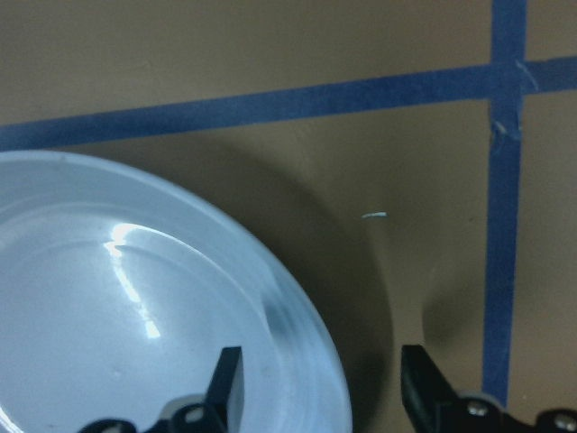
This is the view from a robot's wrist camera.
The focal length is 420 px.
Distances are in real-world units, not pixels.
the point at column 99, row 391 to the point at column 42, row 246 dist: 3 in
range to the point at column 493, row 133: 5 in
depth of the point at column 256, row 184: 6 in
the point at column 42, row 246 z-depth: 6 in
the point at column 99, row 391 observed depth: 7 in
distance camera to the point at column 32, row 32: 6 in
